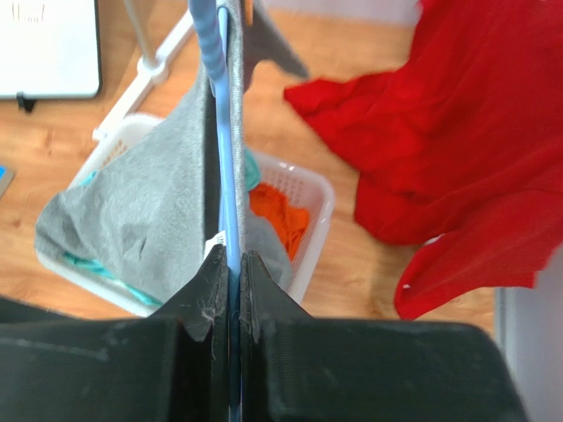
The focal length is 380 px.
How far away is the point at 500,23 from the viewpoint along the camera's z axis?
0.437 m

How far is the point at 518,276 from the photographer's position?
442 millimetres

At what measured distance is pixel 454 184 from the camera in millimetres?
514

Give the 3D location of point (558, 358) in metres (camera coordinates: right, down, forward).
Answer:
(0.321, 0.173, 0.477)

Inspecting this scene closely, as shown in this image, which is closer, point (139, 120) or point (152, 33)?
point (139, 120)

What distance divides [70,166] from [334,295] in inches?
19.91

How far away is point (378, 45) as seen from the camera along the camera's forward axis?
0.777 m

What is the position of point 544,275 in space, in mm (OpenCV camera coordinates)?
(335, 83, 522)

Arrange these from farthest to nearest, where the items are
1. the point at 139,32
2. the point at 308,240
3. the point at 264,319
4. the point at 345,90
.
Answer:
the point at 345,90 > the point at 139,32 > the point at 308,240 > the point at 264,319

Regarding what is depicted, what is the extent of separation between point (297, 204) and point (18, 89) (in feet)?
1.895

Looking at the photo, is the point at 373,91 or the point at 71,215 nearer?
the point at 71,215

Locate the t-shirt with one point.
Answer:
(151, 202)

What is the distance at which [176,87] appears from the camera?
722mm

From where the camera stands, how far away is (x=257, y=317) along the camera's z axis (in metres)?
0.078

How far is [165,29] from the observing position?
0.787 m

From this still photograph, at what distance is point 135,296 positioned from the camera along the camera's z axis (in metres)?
0.460

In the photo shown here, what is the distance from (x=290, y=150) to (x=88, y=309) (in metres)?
0.418

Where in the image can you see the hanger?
(224, 132)

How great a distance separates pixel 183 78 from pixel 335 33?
32.6 centimetres
